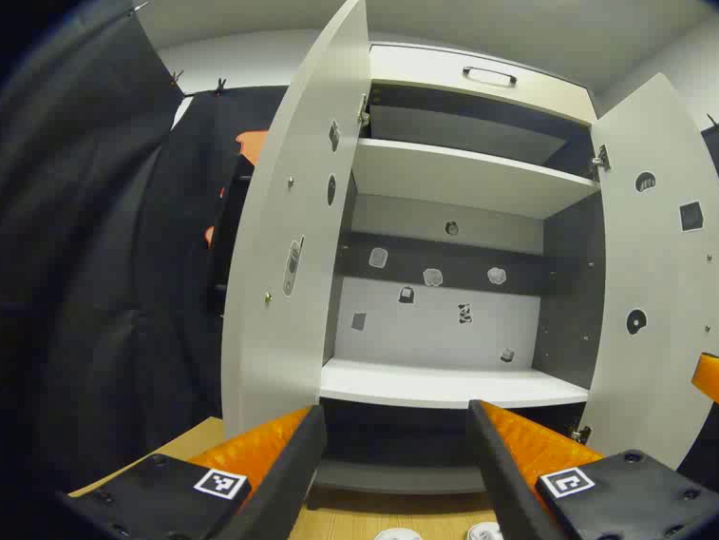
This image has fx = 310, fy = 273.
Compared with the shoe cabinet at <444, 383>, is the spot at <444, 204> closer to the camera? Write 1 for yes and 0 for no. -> 0
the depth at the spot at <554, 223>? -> Around 61.2 centimetres.
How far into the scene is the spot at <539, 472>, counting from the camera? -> Around 6.2 centimetres.
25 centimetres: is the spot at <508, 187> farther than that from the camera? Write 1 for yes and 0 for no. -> 1
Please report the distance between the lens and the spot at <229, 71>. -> Around 95.3 centimetres.
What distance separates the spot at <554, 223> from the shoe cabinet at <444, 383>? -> Around 49.2 centimetres.
